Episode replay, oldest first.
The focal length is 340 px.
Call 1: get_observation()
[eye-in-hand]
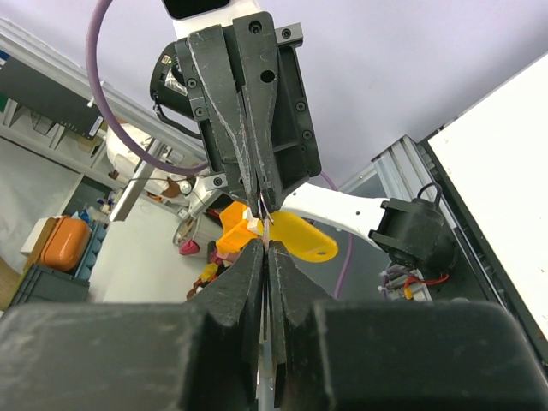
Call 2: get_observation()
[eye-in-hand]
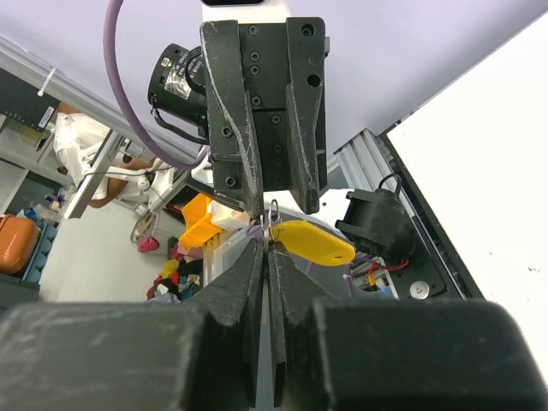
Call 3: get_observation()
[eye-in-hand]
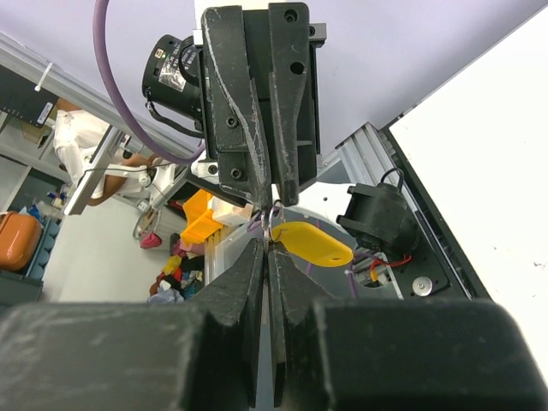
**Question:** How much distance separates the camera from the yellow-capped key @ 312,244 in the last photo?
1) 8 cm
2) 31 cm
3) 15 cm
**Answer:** 3

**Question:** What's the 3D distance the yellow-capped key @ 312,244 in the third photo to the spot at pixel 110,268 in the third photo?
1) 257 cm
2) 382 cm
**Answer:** 1

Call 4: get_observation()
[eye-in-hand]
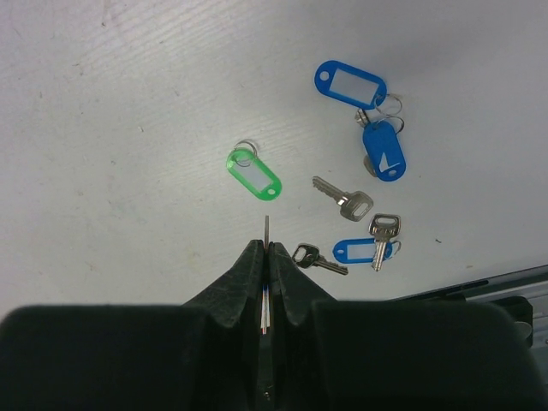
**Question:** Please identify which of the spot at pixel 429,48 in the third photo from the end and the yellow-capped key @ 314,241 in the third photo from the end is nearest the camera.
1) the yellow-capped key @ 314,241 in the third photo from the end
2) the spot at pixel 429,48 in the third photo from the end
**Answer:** 1

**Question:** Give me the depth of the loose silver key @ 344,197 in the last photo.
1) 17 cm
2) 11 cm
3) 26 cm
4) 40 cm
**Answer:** 3

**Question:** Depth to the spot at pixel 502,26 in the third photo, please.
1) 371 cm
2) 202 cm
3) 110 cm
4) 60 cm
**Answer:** 4

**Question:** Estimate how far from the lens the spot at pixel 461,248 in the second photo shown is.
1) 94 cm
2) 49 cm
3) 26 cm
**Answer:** 2

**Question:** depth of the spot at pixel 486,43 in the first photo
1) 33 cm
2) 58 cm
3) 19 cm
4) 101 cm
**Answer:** 2

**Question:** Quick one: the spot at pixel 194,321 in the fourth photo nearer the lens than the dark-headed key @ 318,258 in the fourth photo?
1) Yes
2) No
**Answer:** 1

